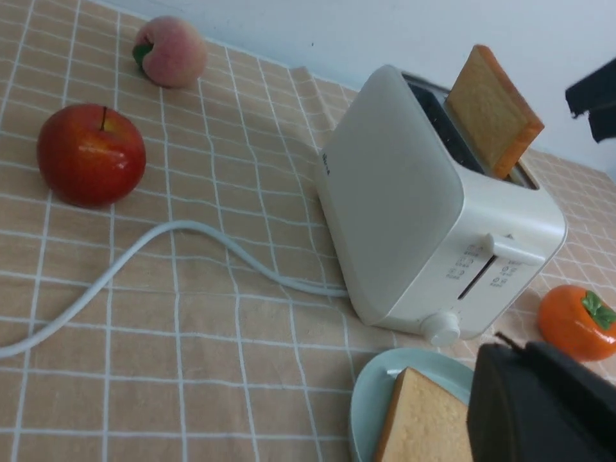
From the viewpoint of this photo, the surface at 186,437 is 35.5 centimeters away.
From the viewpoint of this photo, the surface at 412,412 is 43.7 centimeters away.
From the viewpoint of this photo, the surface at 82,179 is 41.6 centimeters away.
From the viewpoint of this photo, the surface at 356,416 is 42.6 centimeters away.
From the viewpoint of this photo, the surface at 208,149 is 58.6 centimeters away.
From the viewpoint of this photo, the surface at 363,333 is 50.0 centimeters away.
